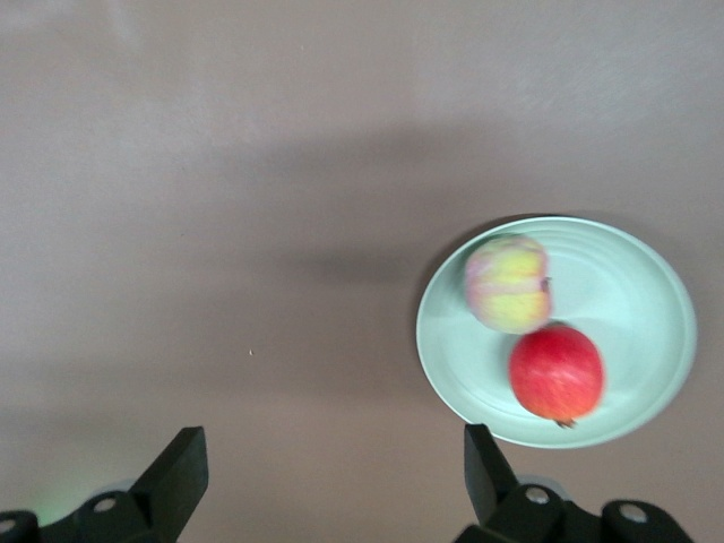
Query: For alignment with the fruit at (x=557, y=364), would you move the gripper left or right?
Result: Right.
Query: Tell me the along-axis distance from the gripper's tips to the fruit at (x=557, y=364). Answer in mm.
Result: Approx. 178 millimetres.
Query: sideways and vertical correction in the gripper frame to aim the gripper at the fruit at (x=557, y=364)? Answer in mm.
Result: Right 165 millimetres; down 34 millimetres.
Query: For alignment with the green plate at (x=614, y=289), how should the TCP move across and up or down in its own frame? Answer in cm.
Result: Right 22.4 centimetres; up 2.3 centimetres.
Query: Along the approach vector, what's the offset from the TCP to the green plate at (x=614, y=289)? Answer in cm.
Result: Approx. 20.5 centimetres.
